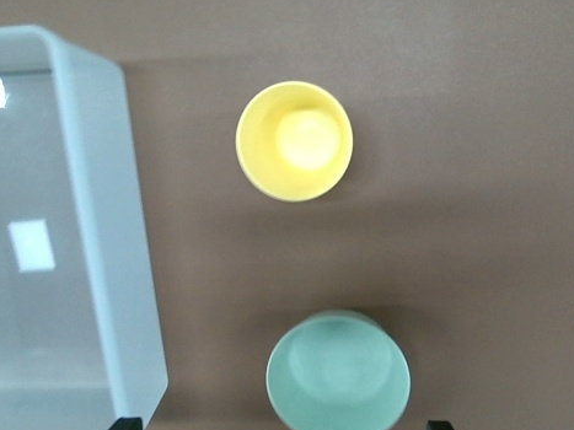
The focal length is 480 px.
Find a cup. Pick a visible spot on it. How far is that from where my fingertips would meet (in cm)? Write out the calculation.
Where the fingertips would meet: pixel (287, 427), depth: about 16.4 cm
Cup: pixel (339, 382), depth: about 44.7 cm
Ahead = object depth - fingertip depth = 44.7 - 16.4 = 28.3 cm
Right of the fingertips: about 3.1 cm
Down from the fingertips: about 6.5 cm
Total distance = sqrt(ahead^2 + right^2 + down^2) = sqrt(28.3^2 + 3.1^2 + 6.5^2) = 29.2 cm
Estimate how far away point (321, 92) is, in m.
0.297
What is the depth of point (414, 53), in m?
0.365
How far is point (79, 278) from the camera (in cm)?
44.0
